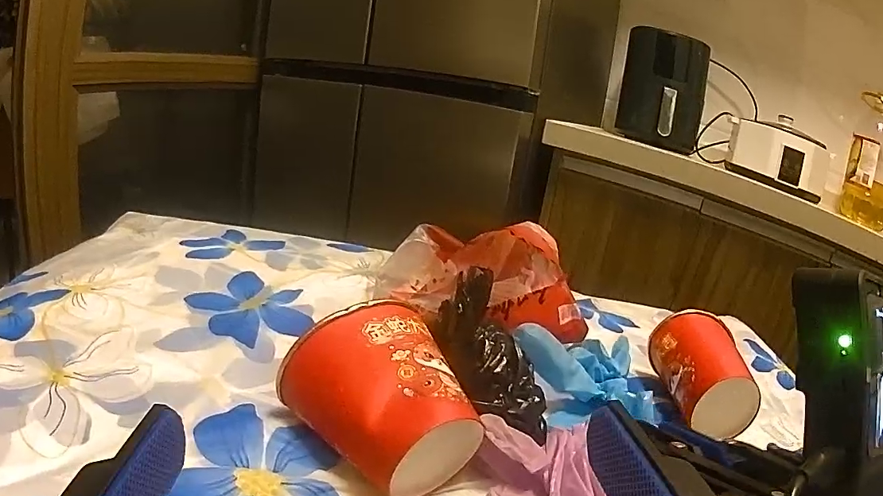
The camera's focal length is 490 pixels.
**Dragging both straight at the camera, does the red plastic wrapper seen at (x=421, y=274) reach it after the red paper cup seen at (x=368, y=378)?**
Yes.

**Would an on-camera flash light the red paper cup less strongly than the red plastic wrapper?**
No.

